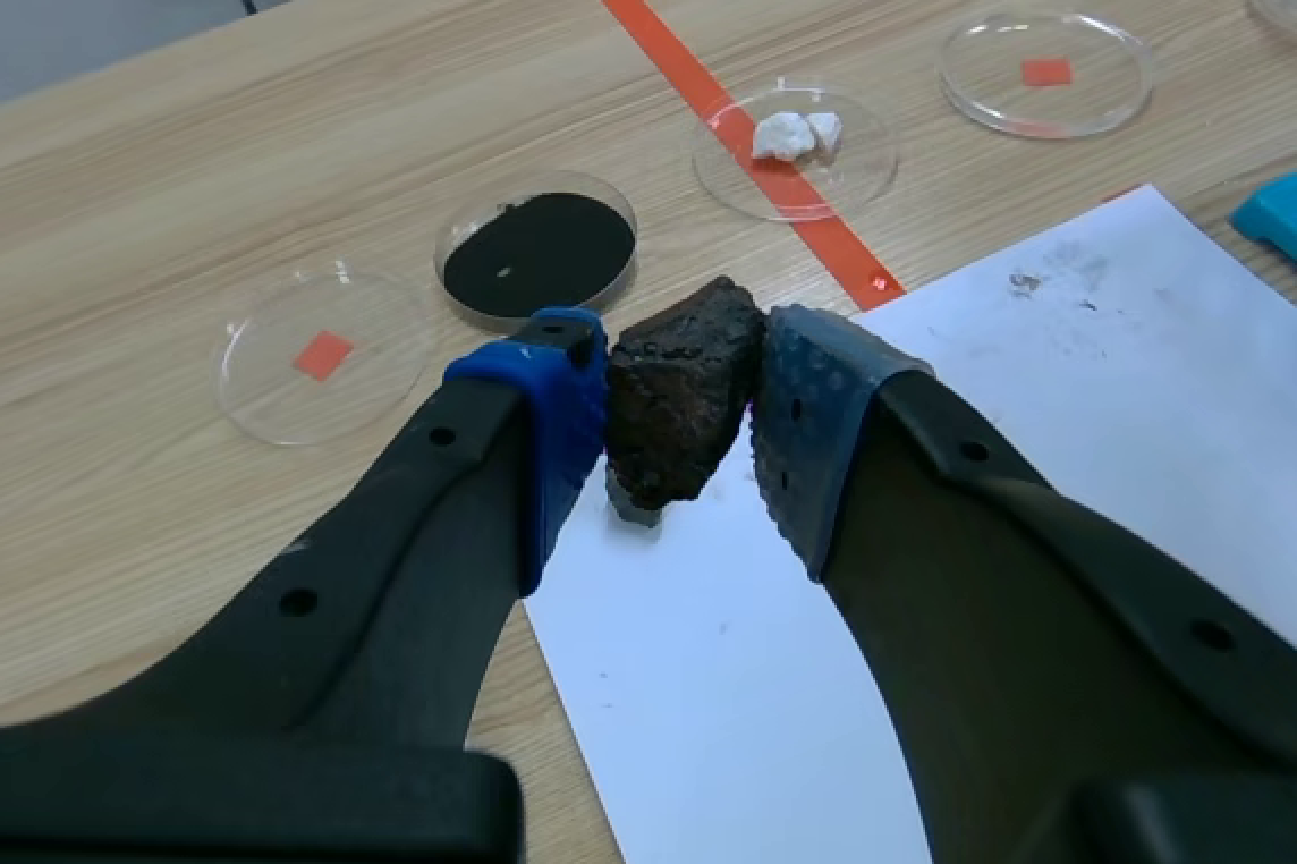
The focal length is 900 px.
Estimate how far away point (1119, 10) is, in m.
0.431
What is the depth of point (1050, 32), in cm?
42.7
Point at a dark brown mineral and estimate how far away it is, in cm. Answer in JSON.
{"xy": [685, 366], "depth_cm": 13.2}
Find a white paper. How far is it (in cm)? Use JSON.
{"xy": [1128, 354], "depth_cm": 31.2}
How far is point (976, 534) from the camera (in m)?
0.091
